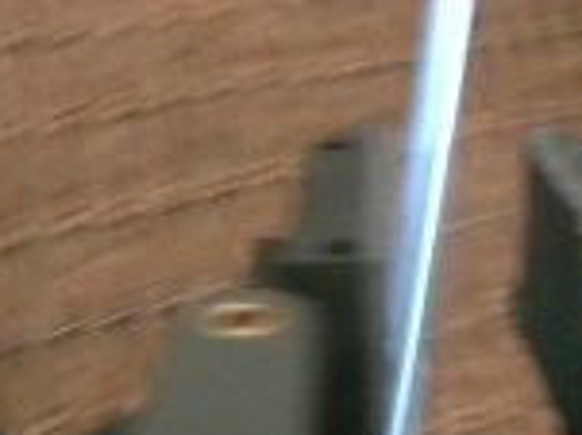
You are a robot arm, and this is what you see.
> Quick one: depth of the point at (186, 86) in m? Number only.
0.226
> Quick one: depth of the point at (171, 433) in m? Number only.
0.064
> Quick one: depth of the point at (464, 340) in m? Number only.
0.205
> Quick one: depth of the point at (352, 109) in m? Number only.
0.229
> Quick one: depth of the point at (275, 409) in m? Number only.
0.066
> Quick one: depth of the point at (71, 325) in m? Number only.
0.197
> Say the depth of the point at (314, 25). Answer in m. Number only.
0.239
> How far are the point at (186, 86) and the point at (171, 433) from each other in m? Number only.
0.170
